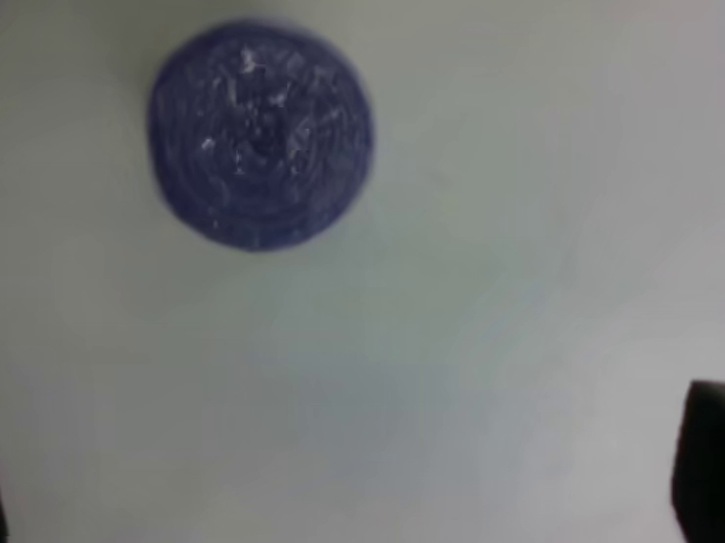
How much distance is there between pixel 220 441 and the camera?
0.338 meters

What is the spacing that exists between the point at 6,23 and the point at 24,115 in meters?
0.034

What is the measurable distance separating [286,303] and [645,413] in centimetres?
15.3

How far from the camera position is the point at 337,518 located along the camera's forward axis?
344 mm

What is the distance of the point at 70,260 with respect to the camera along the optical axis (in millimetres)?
326

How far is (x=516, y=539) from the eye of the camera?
1.135 ft

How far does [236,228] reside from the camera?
0.714 feet

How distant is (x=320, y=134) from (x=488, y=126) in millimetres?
120

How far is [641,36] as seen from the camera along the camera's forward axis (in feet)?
1.029

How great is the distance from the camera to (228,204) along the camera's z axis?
0.710 ft

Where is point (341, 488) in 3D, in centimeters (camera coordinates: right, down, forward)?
(-0.9, 9.0, 34.2)

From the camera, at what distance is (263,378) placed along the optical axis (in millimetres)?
334

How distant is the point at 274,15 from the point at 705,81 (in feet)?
0.545

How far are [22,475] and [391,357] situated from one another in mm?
157

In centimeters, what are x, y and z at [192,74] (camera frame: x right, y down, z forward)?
(-4.3, -5.0, 21.3)

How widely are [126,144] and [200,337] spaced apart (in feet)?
0.263

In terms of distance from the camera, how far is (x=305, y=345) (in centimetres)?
33.2

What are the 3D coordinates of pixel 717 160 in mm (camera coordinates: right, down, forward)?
(138, -43, 321)
